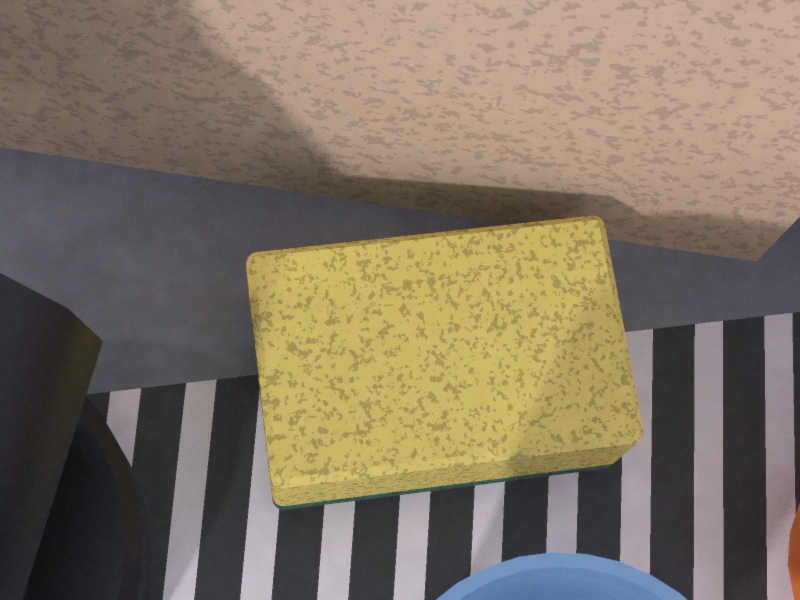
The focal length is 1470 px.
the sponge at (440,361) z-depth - 37.9 cm.
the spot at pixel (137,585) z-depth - 36.6 cm.
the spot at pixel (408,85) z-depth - 35.3 cm.
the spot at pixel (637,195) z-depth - 40.0 cm.
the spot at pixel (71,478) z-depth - 36.8 cm.
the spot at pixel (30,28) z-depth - 35.1 cm.
